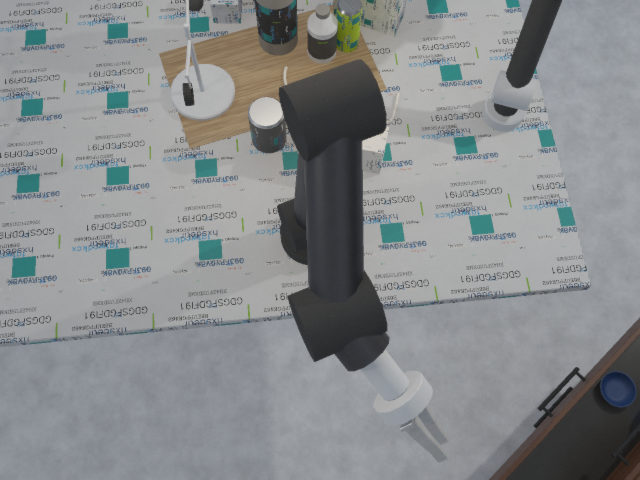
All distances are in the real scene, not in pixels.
Straight-line distance, the spot at (288, 433) to the spot at (511, 342): 0.72 m.
Straight-line distance, the bottle @ (322, 35) to the can @ (267, 125): 0.25 m.
Straight-line distance, the spot at (61, 444) to the box @ (226, 11): 1.29 m.
Straight-line distance, the spot at (550, 88) to the spot at (471, 311): 0.87 m.
Straight-line distance, the spot at (269, 18) to the spot at (253, 135): 0.25 m.
The box @ (226, 11) appears at a camera distance of 1.58 m.
As for the can @ (267, 125) and the spot at (550, 88), the farther away is the spot at (550, 88).
